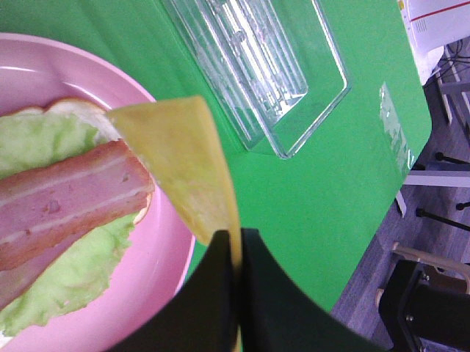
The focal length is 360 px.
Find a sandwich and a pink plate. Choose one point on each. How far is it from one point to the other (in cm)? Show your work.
Sandwich: pixel (76, 188), depth ≈ 21.3 cm
Pink plate: pixel (42, 70), depth ≈ 21.9 cm
Offset across the image ≈ 7.4 cm
Depth offset = 21.9 − 21.3 = 0.6 cm
Straight-line distance = √(offset across the image² + depth offset²) = √(7.4² + 0.6²) = 7.4 cm
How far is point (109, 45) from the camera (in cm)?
26.0
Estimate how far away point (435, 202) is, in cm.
257.1
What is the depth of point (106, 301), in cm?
24.4
